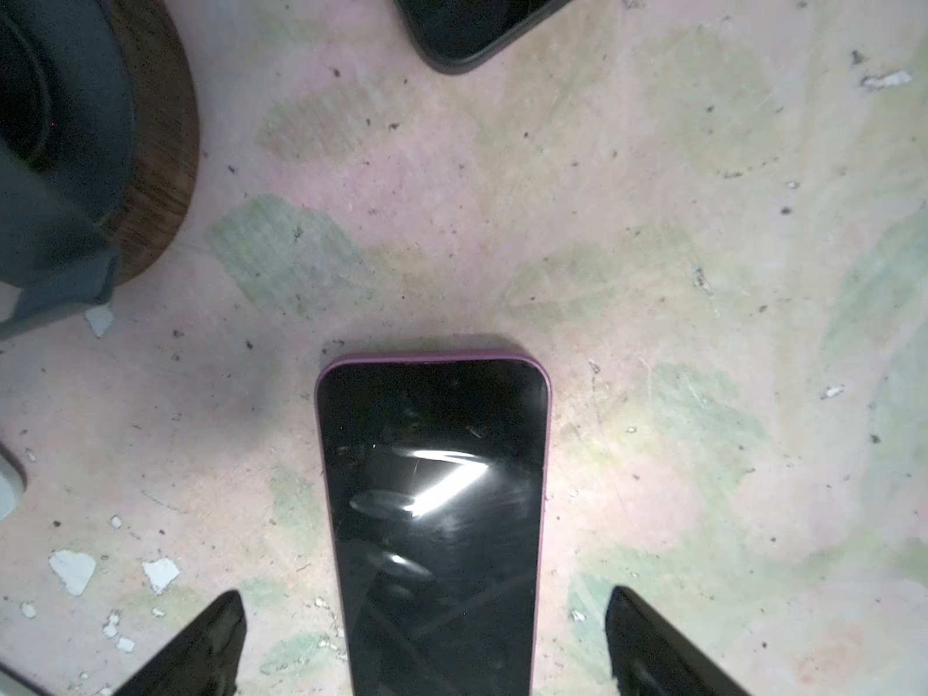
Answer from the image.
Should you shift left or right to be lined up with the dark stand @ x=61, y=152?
left
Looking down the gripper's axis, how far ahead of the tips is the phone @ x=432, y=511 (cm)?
3.2 cm
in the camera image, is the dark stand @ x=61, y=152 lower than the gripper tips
no
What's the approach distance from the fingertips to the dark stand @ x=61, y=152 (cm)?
4.6 cm
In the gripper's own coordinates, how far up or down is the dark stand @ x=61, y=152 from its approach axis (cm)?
9.0 cm up
